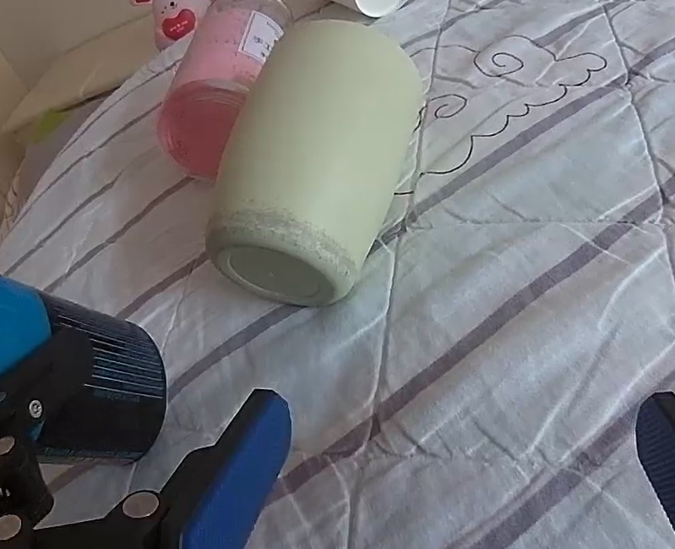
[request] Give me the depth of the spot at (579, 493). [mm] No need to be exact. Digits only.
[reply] 131
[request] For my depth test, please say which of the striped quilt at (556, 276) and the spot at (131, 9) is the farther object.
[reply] spot at (131, 9)
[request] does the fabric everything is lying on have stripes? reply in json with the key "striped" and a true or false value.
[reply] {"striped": true}
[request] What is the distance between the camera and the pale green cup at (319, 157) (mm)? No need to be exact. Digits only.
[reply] 183
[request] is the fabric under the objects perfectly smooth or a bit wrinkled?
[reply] it's a bit wrinkled.
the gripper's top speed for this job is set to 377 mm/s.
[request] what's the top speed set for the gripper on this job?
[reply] the gripper's top speed is set to 377 mm/s.
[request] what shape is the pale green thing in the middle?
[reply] it's a cylinder with rounded edges at its base.
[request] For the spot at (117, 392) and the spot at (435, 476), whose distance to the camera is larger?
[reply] spot at (117, 392)
